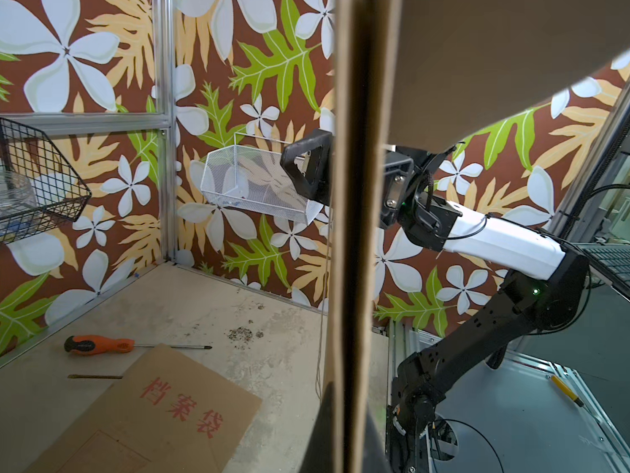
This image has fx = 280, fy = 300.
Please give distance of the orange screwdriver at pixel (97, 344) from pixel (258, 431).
My estimate is 36 centimetres.
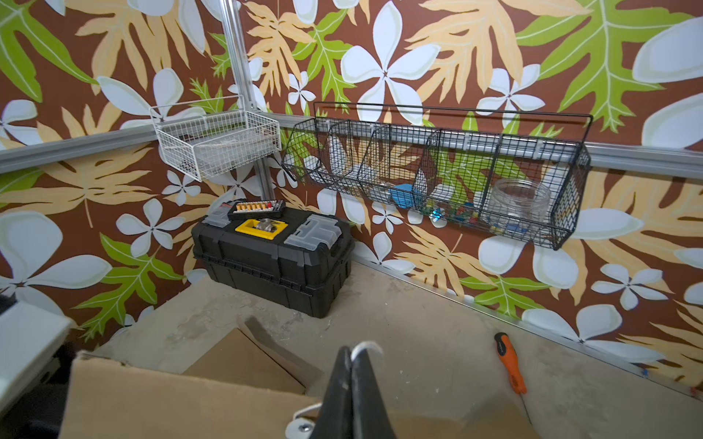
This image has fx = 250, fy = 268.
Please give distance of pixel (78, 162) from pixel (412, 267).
My estimate is 82 centimetres.
